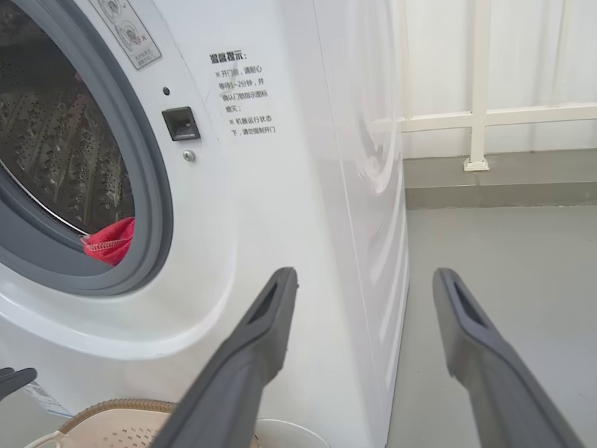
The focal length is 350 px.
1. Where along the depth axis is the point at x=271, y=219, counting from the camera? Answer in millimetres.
256 mm.
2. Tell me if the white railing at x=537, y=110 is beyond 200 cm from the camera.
no
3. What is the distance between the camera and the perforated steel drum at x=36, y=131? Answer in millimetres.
I'd estimate 631 mm.
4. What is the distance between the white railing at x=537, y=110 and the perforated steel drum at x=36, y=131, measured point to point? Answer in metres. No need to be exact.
1.17 m or so.
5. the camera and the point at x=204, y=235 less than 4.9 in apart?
no
